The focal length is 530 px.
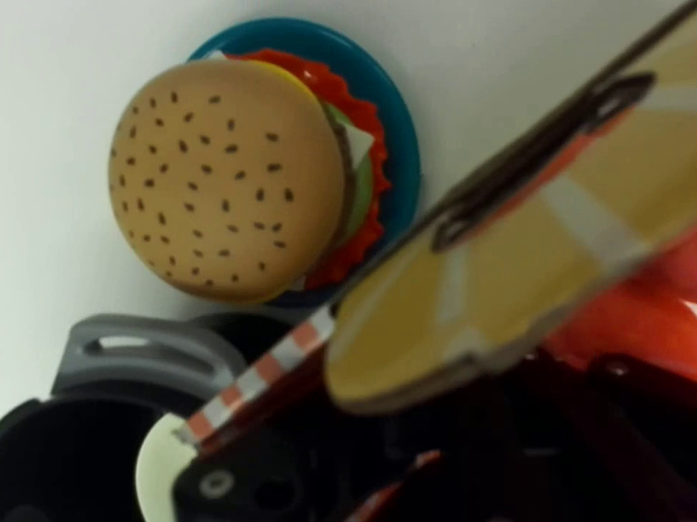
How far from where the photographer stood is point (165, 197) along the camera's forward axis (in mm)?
133

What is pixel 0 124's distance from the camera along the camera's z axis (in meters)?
0.222

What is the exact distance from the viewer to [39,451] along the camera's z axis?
159 mm

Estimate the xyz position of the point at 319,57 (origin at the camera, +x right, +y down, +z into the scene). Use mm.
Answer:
(-9, -65, 172)

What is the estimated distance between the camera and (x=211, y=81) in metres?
0.130

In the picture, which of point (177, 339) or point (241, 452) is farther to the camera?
point (177, 339)

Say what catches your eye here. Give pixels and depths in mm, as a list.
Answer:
- black pot [60,457]: 164 mm

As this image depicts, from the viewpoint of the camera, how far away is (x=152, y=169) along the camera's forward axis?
0.133 meters

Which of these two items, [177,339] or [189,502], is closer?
[189,502]

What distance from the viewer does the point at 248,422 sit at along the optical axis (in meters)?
0.105

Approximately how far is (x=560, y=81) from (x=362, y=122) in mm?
63

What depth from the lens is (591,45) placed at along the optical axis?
0.159 m

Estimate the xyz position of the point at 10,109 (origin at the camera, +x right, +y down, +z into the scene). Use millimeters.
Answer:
(-136, -61, 219)

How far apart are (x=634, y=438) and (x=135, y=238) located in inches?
4.86

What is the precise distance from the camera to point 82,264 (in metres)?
0.228

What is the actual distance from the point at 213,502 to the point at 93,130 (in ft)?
0.572

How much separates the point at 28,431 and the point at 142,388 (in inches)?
1.72

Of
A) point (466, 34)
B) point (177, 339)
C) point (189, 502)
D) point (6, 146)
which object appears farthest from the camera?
point (6, 146)
